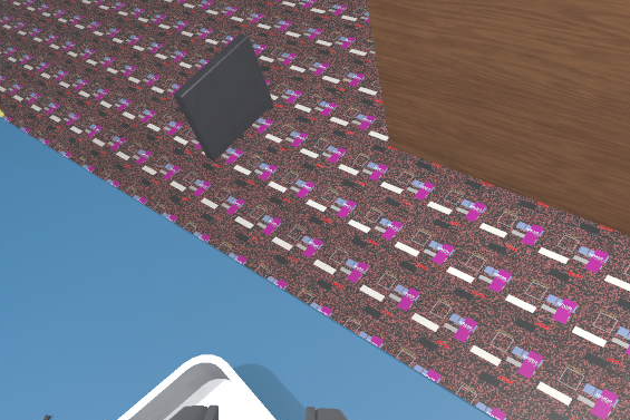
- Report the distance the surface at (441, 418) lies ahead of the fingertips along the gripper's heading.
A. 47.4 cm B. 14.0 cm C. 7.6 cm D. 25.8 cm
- D
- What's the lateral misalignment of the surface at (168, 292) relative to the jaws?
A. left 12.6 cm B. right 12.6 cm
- A
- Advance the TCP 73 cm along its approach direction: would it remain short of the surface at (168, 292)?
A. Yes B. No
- B
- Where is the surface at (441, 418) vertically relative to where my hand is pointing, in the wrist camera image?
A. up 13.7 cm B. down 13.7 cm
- B
